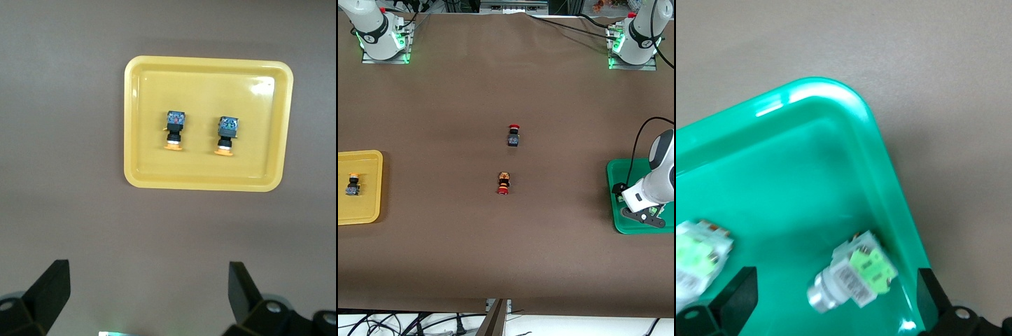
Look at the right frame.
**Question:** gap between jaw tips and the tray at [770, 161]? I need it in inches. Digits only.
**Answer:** 3.7

